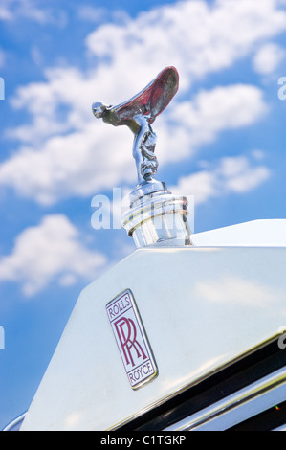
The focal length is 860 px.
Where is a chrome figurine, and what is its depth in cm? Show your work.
Position in the image: (143, 120)
Endpoints: (138, 183), (166, 67)
Apparent size = sqrt((166 - 138)^2 + (183 - 67)^2) = 119 px
Physical size: about 11.4 cm
Depth = focal length * physical size / apparent size = 860 * 11.4 / 119 = 82.4 cm
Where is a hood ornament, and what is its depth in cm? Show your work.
Position in the image: (149, 191)
Endpoints: (142, 92), (159, 243)
Apparent size = sqrt((159 - 142)^2 + (243 - 92)^2) = 152 px
Physical size: about 14.2 cm
Depth = focal length * physical size / apparent size = 860 * 14.2 / 152 = 80.3 cm
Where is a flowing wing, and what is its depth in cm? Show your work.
Position in the image: (151, 97)
Endpoints: (120, 121), (178, 77)
Apparent size = sqrt((178 - 120)^2 + (121 - 77)^2) = 73 px
Physical size: about 7.0 cm
Depth = focal length * physical size / apparent size = 860 * 7.0 / 73 = 82.5 cm
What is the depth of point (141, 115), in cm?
82.6
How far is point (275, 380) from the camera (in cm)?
61.9
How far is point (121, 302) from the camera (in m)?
0.722
